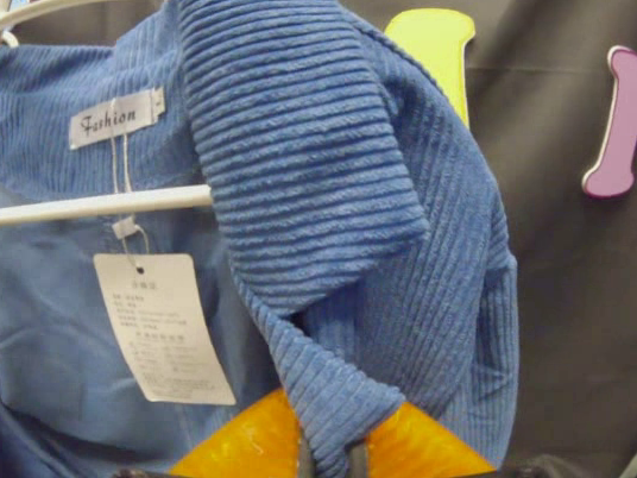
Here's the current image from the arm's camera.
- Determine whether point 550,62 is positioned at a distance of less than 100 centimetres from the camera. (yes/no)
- yes
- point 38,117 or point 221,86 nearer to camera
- point 221,86
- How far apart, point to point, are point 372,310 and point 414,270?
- 1.9 centimetres
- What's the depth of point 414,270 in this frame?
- 10.9 centimetres
